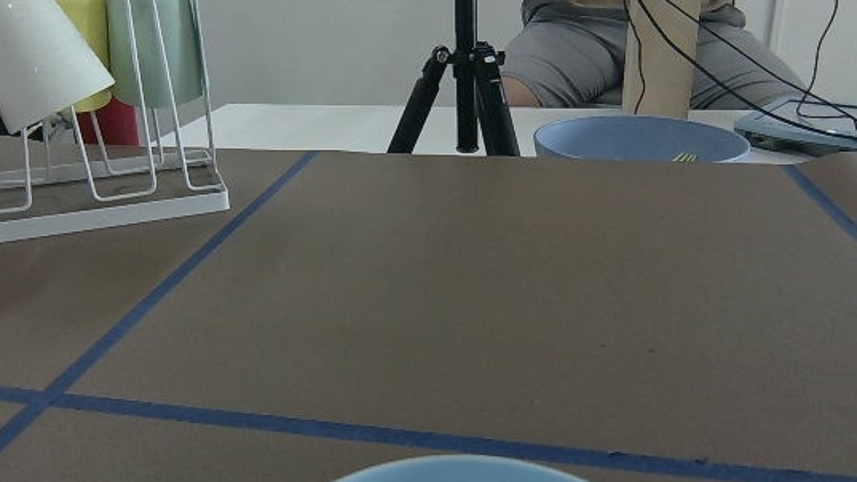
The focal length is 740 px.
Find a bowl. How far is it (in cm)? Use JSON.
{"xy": [607, 138], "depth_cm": 79.6}
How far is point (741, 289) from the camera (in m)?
0.398
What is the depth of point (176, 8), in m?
0.535
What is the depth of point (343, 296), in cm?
40.7
